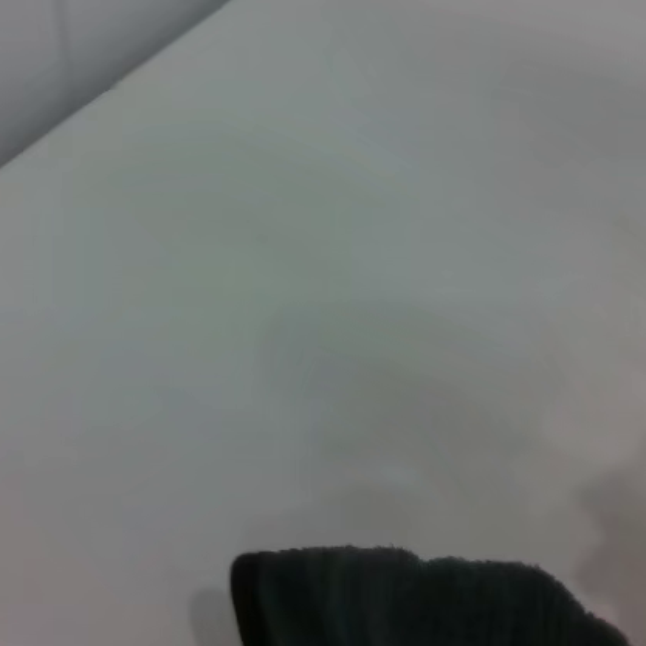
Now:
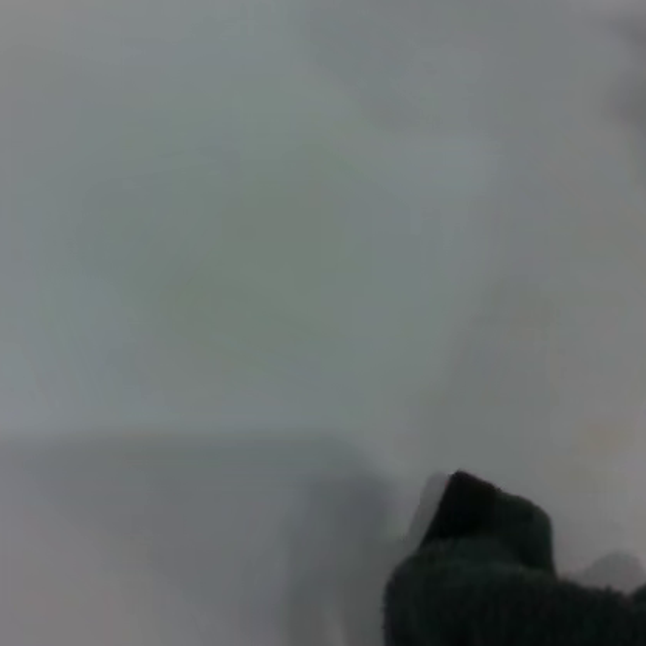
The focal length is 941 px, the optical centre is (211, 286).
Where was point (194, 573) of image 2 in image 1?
out of view
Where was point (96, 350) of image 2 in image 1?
out of view
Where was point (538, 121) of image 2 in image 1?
[473, 539]
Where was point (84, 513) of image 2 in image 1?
out of view
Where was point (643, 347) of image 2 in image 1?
out of view
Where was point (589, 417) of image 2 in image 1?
out of view
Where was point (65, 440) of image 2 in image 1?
out of view
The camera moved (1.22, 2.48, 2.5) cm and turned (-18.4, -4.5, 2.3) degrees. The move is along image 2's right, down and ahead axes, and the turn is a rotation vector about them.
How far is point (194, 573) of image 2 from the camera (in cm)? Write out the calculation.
Match in image 1: out of view, so can't triangulate
Depth by eye ≈ 21.3 cm
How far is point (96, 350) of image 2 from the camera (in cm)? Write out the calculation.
Match in image 1: out of view, so can't triangulate
Depth by eye ≈ 23.5 cm
